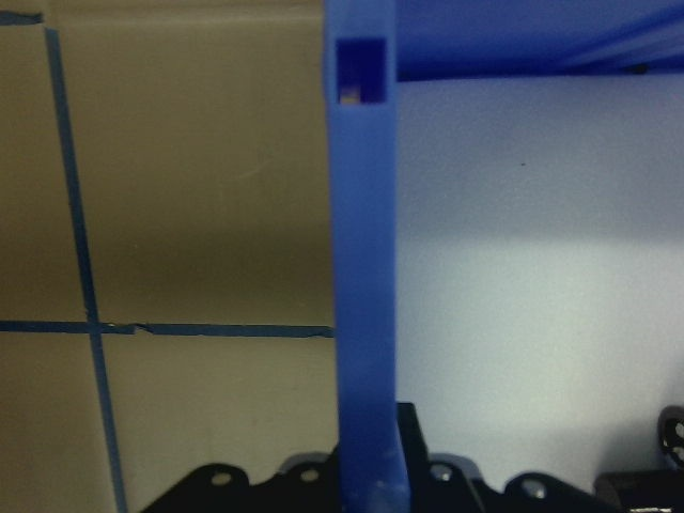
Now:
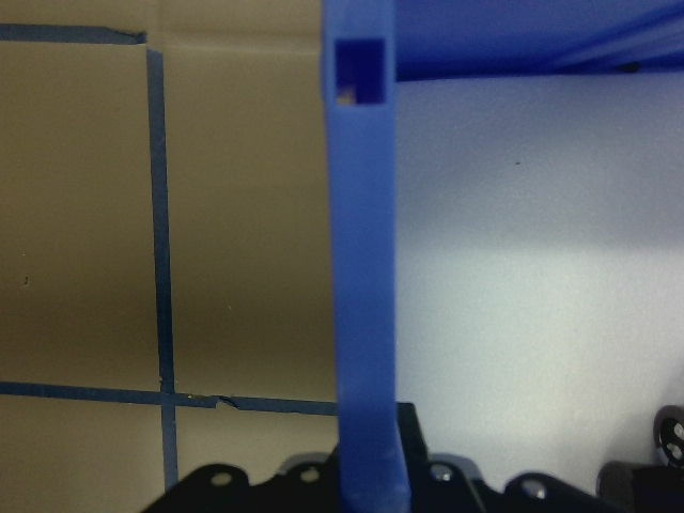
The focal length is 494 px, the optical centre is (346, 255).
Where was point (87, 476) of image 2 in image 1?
[35, 398]
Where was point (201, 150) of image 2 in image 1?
[97, 111]
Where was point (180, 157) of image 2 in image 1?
[81, 119]
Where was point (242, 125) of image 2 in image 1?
[129, 88]
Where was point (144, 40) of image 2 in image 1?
[41, 19]
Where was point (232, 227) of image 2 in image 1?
[130, 176]
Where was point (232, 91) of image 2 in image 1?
[118, 58]
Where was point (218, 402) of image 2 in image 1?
[136, 329]
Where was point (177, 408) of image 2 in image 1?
[103, 335]
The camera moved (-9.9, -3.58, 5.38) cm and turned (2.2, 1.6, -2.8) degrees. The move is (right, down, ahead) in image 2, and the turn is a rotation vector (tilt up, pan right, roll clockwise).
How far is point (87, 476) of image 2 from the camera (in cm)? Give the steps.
Same point in image 1: (35, 398)
Lens distortion: small
Corrected for the turn = (35, 398) rotated by (-2.2, -1.6, 2.8) degrees = (4, 405)
Disparity in x = 4 - 87 = -83 px
Pixels from centre = 4 - 346 = -342 px
Depth = (focal length * move right - pixels from centre * move ahead) / disparity = (494 * (-9.9) - (-342) * 5.38) / (-83) = (-4890.6 - (-1839.96)) / (-83) = -3050.64 / (-83) = 36.8 cm
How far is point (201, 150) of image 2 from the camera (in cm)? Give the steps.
Same point in image 1: (97, 111)
Lens distortion: small
Corrected for the turn = (97, 111) rotated by (-2.2, -1.6, 2.8) degrees = (89, 117)
Disparity in x = 89 - 201 = -112 px
Pixels from centre = 89 - 346 = -257 px
Depth = (focal length * move right - pixels from centre * move ahead) / disparity = (494 * (-9.9) - (-257) * 5.38) / (-112) = (-4890.6 - (-1382.66)) / (-112) = -3507.94 / (-112) = 31.3 cm
